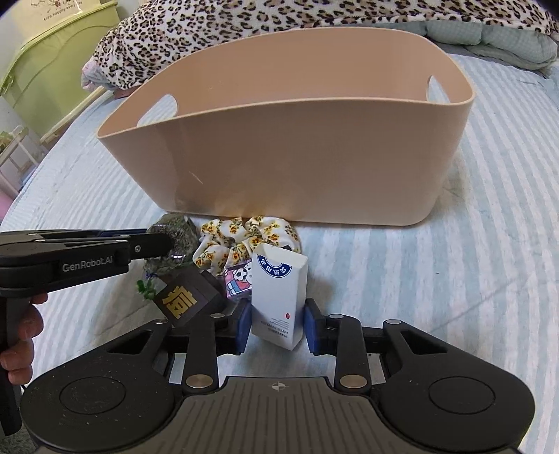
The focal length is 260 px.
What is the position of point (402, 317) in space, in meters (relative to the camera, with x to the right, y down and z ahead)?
(0.078, 0.046, 0.148)

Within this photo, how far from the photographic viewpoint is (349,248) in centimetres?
18.9

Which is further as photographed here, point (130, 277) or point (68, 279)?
point (130, 277)

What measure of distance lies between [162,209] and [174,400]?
23.5 cm

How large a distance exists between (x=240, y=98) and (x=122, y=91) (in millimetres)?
747

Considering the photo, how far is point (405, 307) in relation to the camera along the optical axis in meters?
0.152

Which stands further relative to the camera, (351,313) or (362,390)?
(351,313)

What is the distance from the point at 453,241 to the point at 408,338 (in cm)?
12.6

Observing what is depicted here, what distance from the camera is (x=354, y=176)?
149 mm

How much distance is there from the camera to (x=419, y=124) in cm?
10.5

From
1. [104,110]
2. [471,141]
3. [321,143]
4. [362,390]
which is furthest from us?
[104,110]

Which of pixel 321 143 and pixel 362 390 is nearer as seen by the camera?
pixel 362 390

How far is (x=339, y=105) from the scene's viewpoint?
0.107 meters

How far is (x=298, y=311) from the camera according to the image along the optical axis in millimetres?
123

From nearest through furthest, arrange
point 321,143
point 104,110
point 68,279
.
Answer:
1. point 68,279
2. point 321,143
3. point 104,110

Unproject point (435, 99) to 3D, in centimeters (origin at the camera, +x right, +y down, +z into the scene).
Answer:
(20.9, -19.6, 26.4)

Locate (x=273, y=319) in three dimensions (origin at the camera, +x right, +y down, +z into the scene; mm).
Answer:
(-3, 37, 128)

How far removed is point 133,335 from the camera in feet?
0.253

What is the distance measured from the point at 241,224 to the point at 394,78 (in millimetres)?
235

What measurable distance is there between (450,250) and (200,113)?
189mm

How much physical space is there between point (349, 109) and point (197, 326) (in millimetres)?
114

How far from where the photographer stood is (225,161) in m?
0.158

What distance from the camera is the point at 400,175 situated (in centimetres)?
13.9
